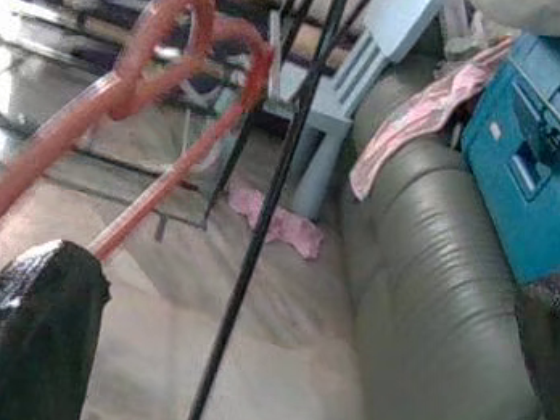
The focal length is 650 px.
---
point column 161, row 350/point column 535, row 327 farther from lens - point column 161, row 350
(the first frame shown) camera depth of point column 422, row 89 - 1.4 m
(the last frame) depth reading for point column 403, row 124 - 1.3 m
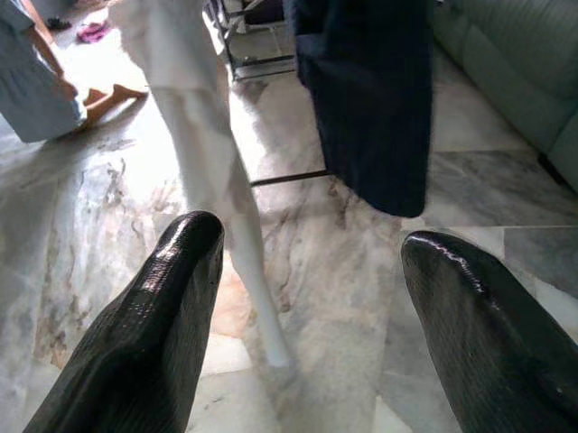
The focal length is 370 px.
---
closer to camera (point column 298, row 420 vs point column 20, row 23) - point column 298, row 420
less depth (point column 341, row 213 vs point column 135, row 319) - point column 135, row 319
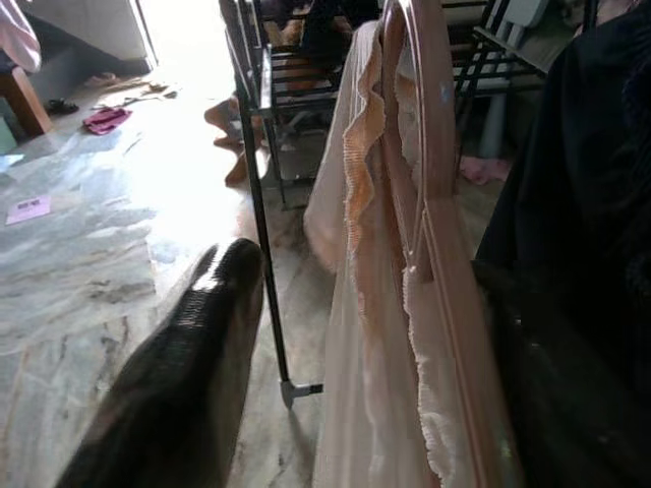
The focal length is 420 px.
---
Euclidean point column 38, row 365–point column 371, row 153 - 1.1 m
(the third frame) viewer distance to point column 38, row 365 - 0.9 m
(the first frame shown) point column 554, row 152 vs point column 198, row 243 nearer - point column 554, row 152
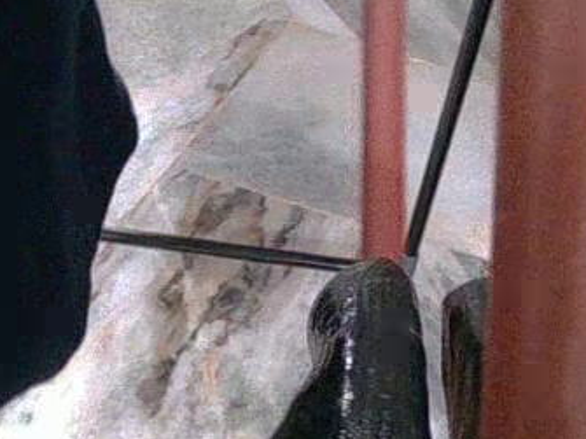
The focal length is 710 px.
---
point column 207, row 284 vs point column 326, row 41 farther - point column 326, row 41
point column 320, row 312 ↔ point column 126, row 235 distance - 0.8 m
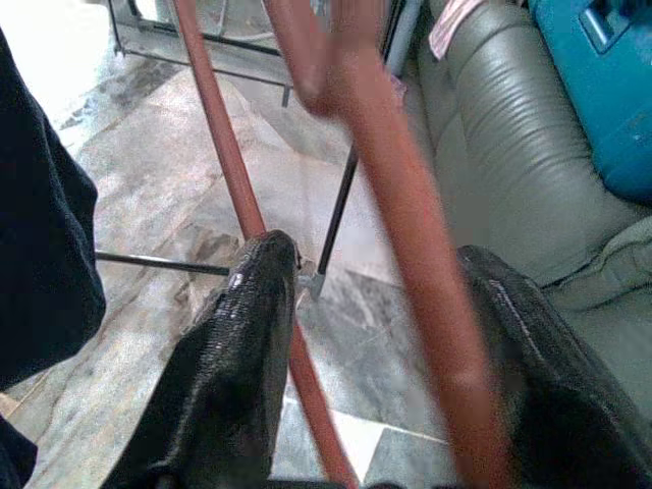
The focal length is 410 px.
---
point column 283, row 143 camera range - 1.1 m
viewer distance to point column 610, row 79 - 0.6 m
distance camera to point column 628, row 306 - 0.5 m
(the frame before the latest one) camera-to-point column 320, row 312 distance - 0.1 m
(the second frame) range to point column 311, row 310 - 0.8 m
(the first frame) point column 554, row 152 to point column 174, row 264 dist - 0.7 m
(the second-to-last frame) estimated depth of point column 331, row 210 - 0.9 m
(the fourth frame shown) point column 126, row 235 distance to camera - 0.8 m
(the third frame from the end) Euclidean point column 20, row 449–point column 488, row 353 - 1.0 m
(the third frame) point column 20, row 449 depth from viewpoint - 0.8 m
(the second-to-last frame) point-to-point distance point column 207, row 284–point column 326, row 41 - 0.4 m
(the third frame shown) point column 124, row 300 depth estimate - 1.1 m
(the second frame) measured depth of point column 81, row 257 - 1.0 m
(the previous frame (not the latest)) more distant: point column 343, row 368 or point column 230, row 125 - point column 230, row 125
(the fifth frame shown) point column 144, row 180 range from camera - 0.9 m
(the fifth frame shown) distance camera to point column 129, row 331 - 0.7 m
